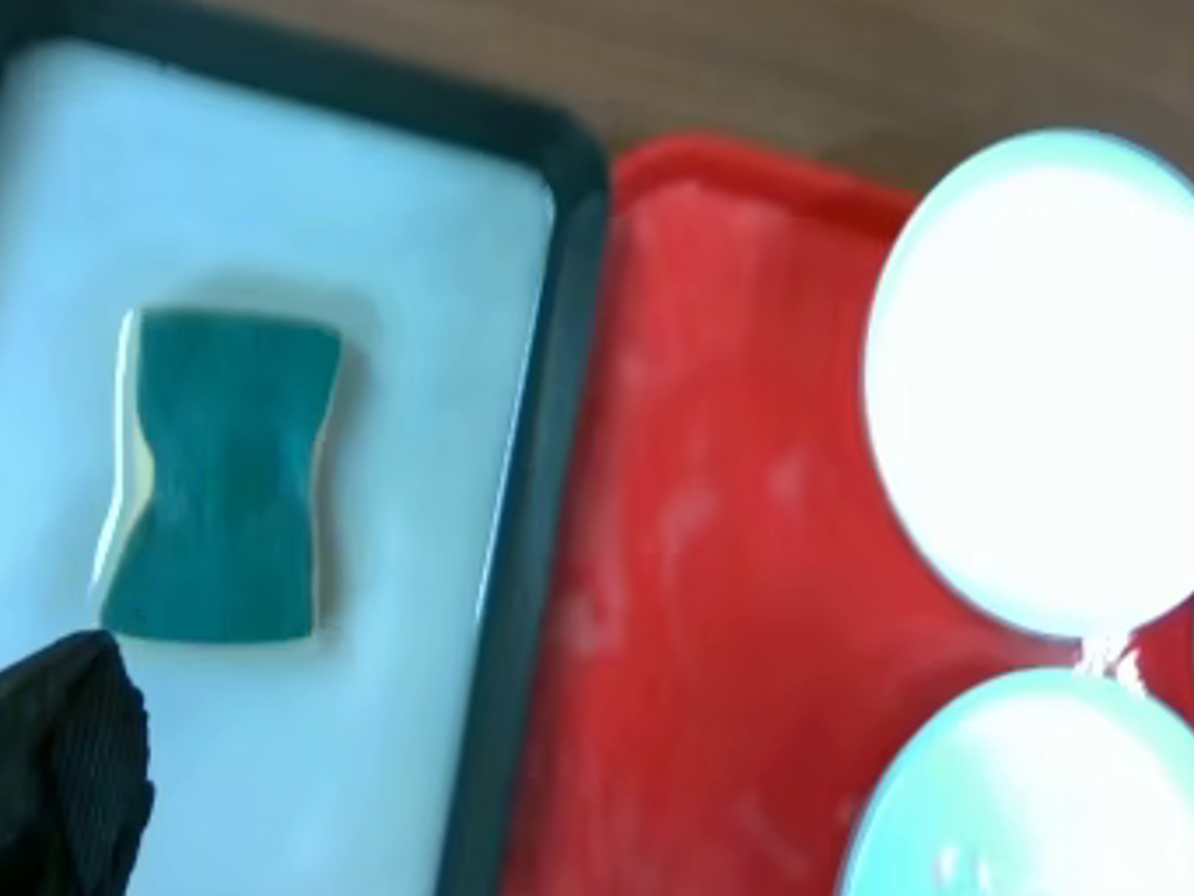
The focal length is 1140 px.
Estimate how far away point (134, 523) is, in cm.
30.1
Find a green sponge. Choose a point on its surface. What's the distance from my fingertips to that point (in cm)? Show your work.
Where the fingertips would meet: pixel (699, 692), depth ≈ 9.5 cm
Green sponge: pixel (204, 565), depth ≈ 29.9 cm
Ahead = object depth − fingertip depth = 29.9 − 9.5 = 20.4 cm
Right of the fingertips ≈ -13.3 cm
Down from the fingertips ≈ 3.9 cm
Straight-line distance = √(ahead² + right² + down²) = √(20.4² + (-13.3)² + 3.9²) = 24.7 cm
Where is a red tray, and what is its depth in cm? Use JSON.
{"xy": [765, 638], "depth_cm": 38.4}
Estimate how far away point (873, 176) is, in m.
0.442
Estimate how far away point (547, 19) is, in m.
0.406
